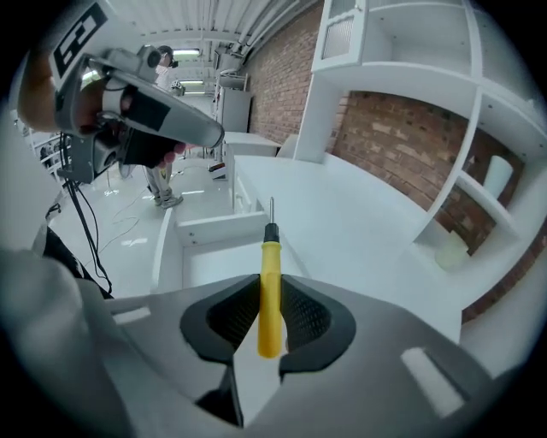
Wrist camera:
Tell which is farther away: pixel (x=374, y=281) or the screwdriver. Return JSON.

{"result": "pixel (x=374, y=281)"}

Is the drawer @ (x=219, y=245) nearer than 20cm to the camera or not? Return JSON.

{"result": false}

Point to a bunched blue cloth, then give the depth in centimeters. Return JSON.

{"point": null, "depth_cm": null}

